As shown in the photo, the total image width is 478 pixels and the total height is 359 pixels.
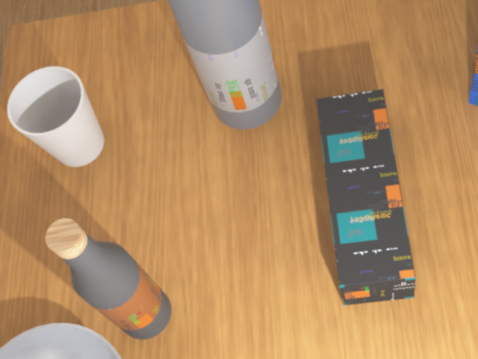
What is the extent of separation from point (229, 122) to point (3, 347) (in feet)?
1.172

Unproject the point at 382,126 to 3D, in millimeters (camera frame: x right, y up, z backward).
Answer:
(152, 56, -792)

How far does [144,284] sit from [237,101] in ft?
0.789

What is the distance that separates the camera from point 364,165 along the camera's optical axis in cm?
77.6

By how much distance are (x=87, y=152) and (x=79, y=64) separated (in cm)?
15.6

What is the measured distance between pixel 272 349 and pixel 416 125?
1.001 feet

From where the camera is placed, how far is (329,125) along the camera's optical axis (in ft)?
2.639

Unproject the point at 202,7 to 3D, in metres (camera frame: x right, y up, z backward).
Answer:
(-0.034, 0.160, -0.697)

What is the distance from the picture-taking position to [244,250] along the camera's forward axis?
831 millimetres

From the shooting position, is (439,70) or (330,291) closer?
(330,291)

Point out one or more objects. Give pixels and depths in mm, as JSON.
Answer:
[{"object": "bottle", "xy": [110, 280], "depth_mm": 673}]

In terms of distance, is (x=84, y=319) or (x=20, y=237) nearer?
(x=84, y=319)

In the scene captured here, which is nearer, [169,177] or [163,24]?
[169,177]

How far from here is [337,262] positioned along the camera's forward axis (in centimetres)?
73.6

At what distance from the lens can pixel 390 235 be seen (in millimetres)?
737

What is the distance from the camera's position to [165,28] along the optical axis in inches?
39.02

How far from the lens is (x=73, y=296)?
845mm

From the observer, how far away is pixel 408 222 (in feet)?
2.655
